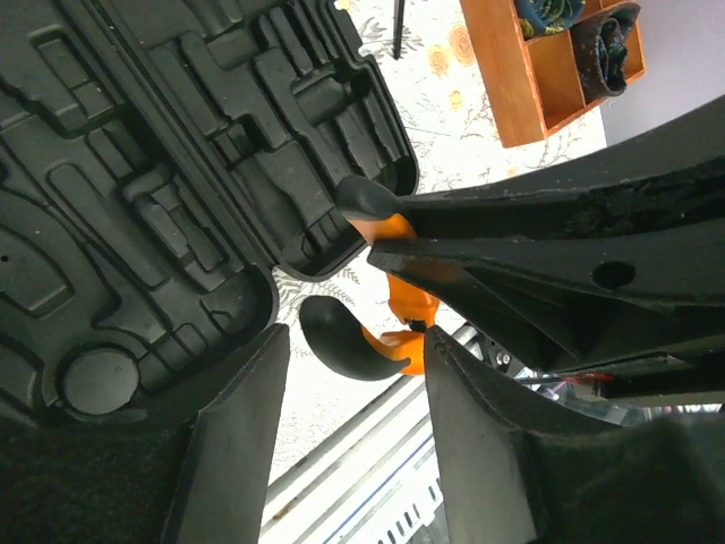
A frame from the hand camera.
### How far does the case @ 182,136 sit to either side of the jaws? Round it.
left: 10 centimeters

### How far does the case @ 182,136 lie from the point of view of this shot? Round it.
roughly 24 centimeters

